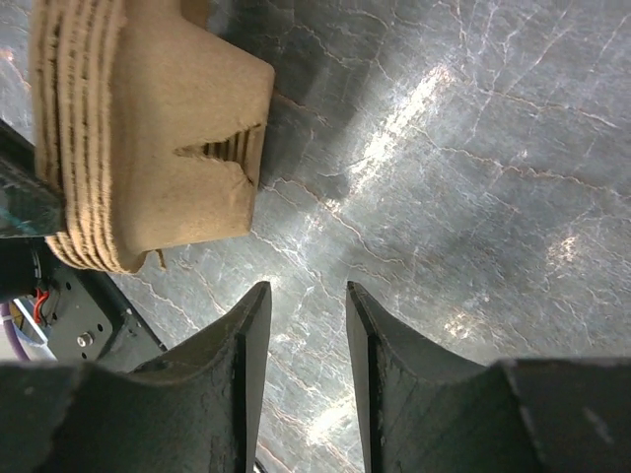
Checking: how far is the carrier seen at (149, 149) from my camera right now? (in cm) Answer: 11.7
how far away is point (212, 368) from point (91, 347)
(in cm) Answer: 26.4
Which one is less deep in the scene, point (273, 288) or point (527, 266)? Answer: point (527, 266)
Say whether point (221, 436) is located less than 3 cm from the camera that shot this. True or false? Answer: False
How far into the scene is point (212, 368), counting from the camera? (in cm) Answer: 7.2
